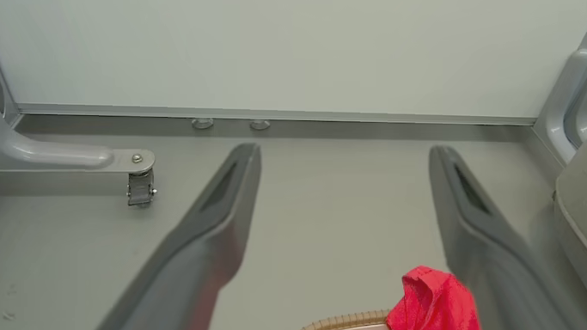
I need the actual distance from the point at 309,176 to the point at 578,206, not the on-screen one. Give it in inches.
About 16.3 in apart.
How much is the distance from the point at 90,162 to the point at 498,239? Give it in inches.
Roughly 25.1 in.
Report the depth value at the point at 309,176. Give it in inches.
I'd say 29.1 in.
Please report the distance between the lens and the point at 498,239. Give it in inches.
That's 2.8 in.
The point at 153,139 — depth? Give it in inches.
I'd estimate 30.7 in.
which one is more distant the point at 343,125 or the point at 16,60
My answer is the point at 343,125.
